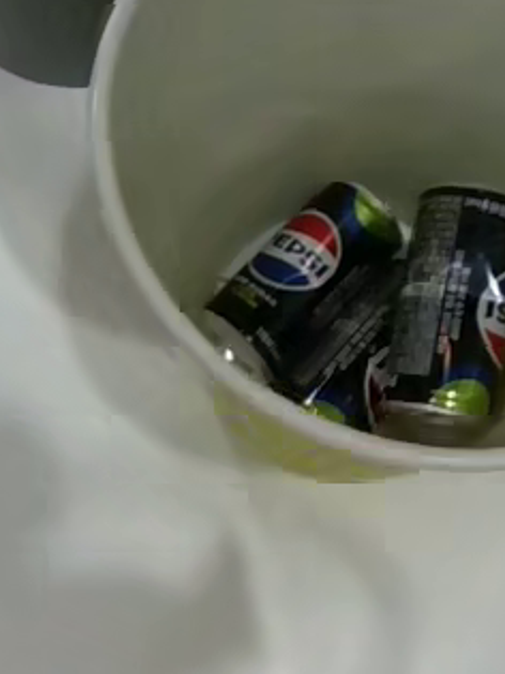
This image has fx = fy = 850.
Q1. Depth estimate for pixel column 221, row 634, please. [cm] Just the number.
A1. 41.6

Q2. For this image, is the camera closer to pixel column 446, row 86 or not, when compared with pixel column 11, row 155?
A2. Yes.

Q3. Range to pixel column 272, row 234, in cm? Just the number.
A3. 46.9

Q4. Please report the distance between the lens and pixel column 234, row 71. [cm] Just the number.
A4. 33.9

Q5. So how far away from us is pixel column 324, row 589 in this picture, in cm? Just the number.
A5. 42.6

